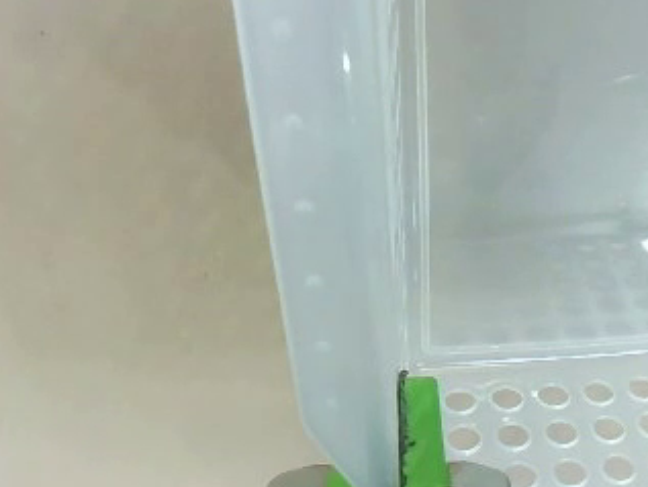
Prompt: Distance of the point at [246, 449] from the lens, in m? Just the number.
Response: 0.242

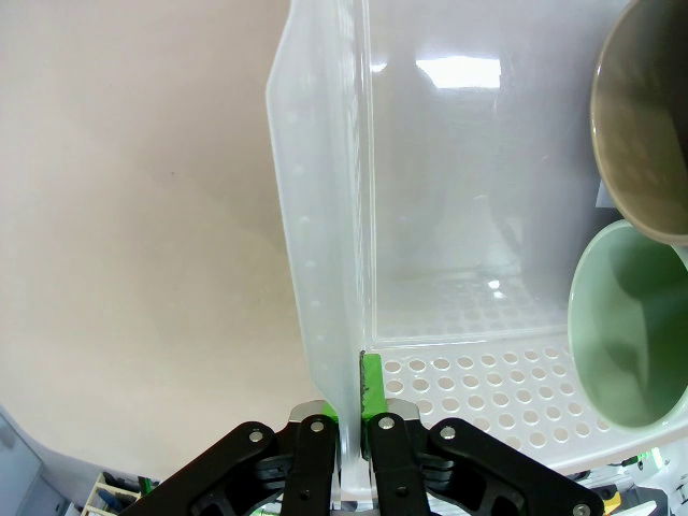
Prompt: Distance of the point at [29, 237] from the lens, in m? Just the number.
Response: 0.189

